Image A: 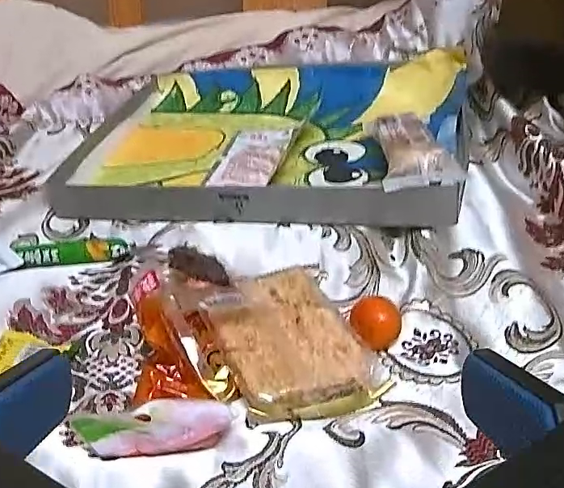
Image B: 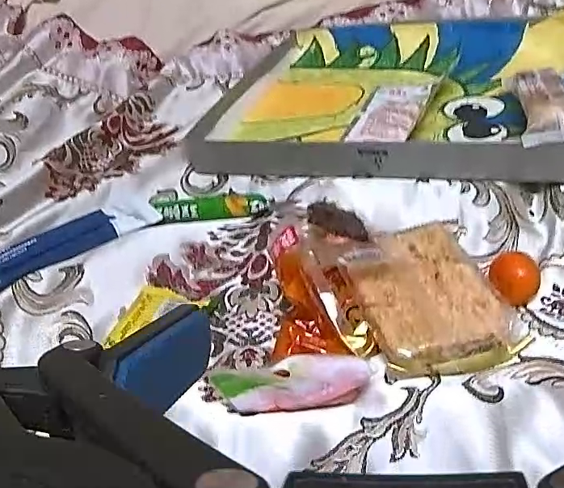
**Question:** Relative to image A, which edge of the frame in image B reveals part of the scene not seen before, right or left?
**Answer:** left

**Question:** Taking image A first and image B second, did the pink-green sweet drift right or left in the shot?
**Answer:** right

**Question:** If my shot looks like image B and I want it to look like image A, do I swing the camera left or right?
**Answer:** right

